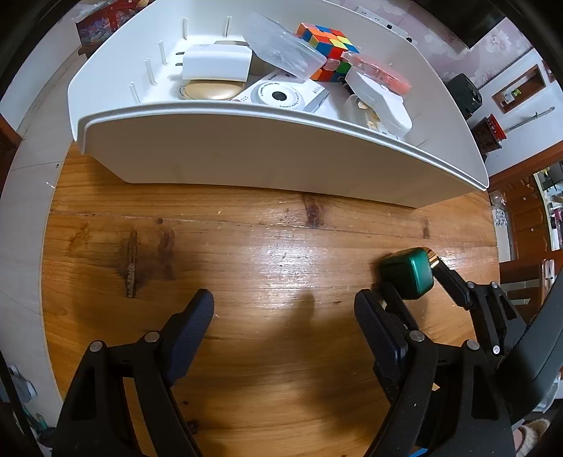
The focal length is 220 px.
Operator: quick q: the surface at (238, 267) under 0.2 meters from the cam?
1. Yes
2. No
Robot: 1
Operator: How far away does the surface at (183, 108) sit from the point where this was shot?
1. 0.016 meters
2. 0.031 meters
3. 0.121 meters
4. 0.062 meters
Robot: 4
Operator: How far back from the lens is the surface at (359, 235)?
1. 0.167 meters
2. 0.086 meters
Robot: 1
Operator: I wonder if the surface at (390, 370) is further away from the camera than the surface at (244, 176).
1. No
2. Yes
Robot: 1
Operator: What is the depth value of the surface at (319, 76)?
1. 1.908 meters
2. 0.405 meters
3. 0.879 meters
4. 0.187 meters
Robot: 4
